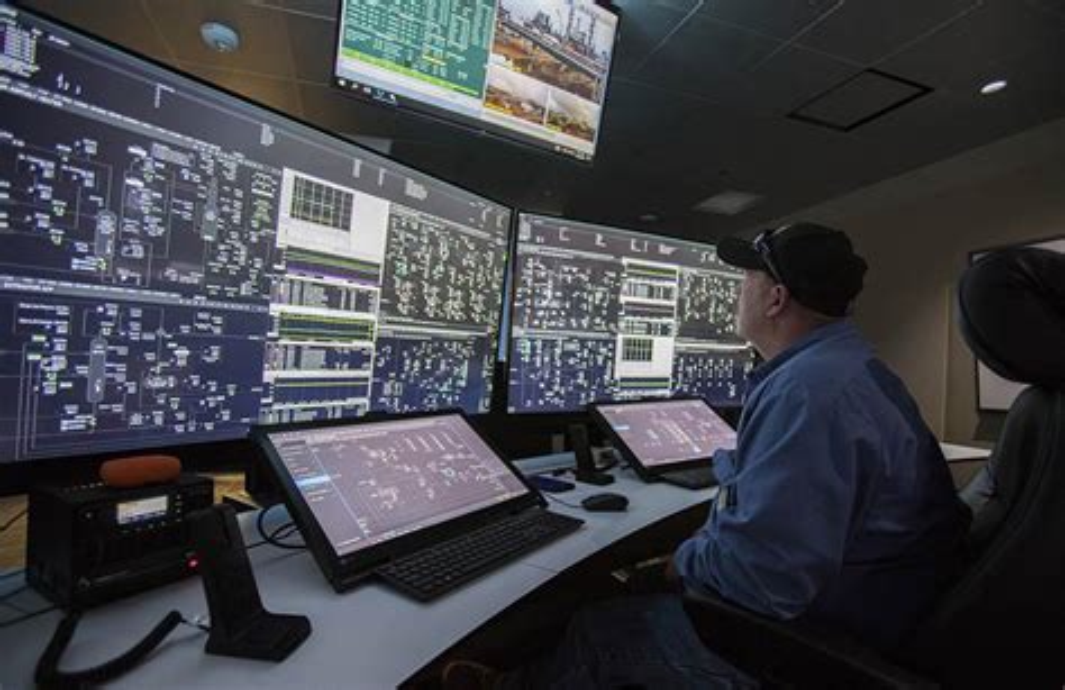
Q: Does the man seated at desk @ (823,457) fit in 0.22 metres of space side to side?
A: no
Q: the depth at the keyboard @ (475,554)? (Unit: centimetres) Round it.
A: 119 centimetres
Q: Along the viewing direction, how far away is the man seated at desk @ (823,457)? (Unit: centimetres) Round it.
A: 113 centimetres
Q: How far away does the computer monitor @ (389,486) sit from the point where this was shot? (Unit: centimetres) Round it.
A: 124 centimetres
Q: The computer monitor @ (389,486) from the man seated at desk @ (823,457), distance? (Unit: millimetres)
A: 795 millimetres
